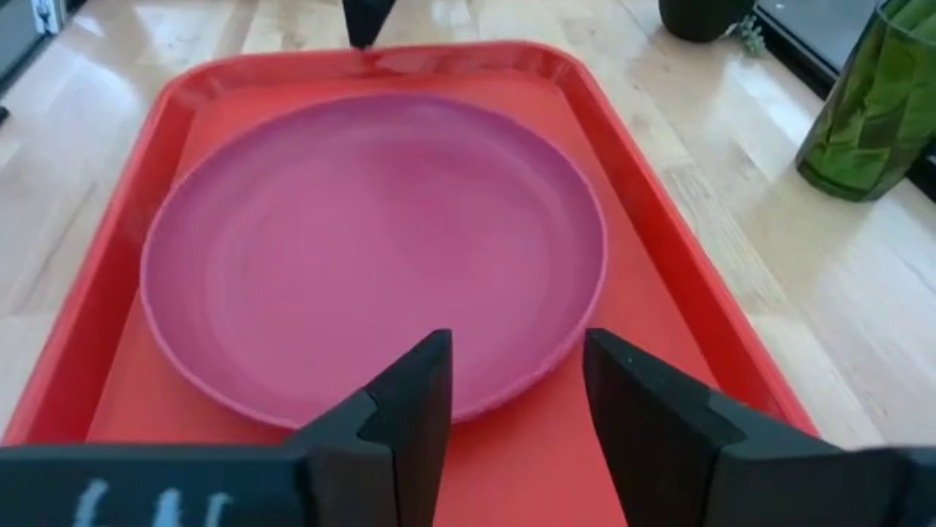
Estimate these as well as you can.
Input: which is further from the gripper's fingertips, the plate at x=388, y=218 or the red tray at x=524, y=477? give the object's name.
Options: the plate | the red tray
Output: the plate
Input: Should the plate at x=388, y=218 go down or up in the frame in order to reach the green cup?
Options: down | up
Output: up
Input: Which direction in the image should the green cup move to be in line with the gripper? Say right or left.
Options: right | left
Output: left
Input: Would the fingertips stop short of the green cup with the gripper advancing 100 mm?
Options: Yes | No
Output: Yes
